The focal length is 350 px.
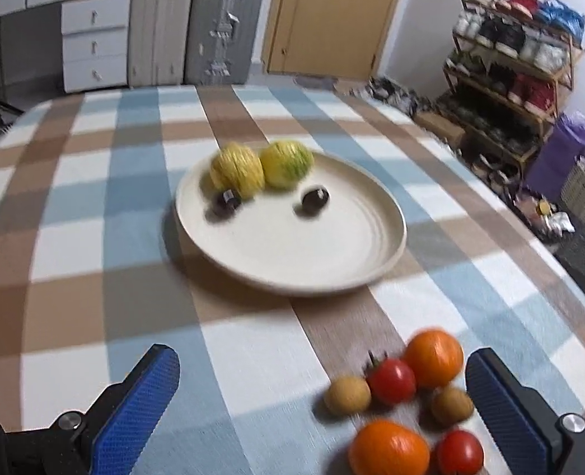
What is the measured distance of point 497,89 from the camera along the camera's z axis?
1.351 metres

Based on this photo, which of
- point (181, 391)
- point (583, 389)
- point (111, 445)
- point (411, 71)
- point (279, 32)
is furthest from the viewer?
point (411, 71)

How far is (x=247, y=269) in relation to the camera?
25.6cm

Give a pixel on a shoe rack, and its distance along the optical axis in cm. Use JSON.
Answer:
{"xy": [510, 66], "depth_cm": 137.3}

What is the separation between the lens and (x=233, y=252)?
0.268m

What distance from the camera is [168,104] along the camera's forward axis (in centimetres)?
48.0

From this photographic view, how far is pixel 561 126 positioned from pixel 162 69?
1890 millimetres

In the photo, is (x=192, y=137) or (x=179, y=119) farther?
(x=179, y=119)

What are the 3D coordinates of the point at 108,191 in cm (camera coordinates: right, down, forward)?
(-18.3, -4.7, 30.6)

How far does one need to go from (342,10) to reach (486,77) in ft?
4.035

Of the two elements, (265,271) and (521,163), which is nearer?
(265,271)

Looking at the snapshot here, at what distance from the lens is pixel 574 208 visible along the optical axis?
84.4 cm

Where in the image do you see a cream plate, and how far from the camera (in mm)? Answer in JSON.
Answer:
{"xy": [331, 255], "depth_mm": 285}

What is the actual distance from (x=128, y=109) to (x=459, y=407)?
0.535 metres

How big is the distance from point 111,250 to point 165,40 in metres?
1.608

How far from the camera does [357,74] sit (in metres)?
2.513

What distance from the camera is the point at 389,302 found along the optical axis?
26.1cm

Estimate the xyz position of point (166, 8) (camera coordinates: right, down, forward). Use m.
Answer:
(-0.626, -1.094, 1.303)

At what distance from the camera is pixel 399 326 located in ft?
0.799
